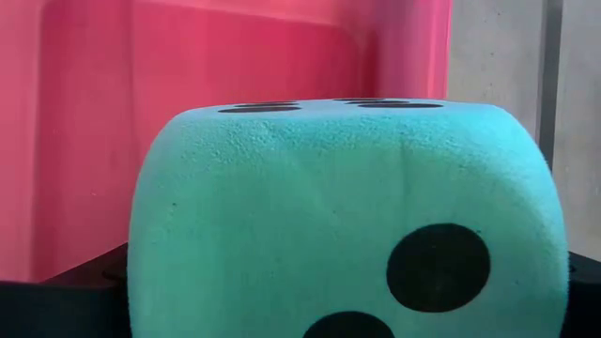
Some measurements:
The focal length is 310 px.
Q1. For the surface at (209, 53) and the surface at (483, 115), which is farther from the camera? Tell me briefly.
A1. The surface at (209, 53), by depth.

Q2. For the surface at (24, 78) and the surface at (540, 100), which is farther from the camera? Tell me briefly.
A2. The surface at (540, 100), by depth.

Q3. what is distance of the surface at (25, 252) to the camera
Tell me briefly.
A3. 15.1 cm, roughly.

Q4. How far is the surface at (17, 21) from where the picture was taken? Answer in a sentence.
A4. That's 14.7 cm.

